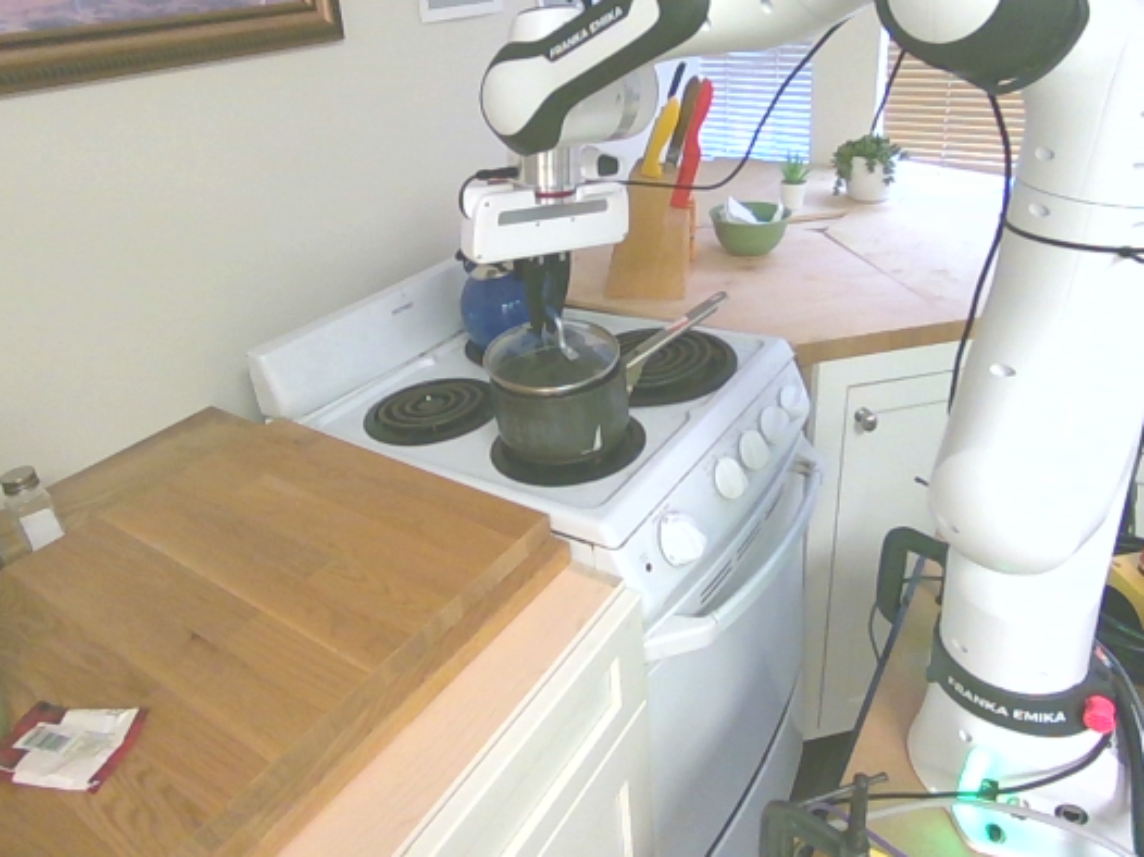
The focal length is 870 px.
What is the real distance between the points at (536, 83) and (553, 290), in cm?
28.9
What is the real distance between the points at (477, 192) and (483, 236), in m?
0.05
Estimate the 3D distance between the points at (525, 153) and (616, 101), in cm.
9.9
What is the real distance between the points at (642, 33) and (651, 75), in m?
0.16
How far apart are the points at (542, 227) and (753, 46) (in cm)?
33.2
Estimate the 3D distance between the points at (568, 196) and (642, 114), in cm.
13.9
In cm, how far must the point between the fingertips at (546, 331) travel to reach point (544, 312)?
3.2
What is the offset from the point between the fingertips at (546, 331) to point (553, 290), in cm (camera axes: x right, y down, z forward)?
0.8, -4.7, -2.5
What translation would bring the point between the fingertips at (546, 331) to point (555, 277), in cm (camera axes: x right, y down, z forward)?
1.0, -6.1, -2.9
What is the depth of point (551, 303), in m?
1.00
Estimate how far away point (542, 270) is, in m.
0.97
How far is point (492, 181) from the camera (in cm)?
91.8
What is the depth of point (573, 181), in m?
0.92
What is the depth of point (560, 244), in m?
0.97
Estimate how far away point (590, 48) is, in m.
0.71
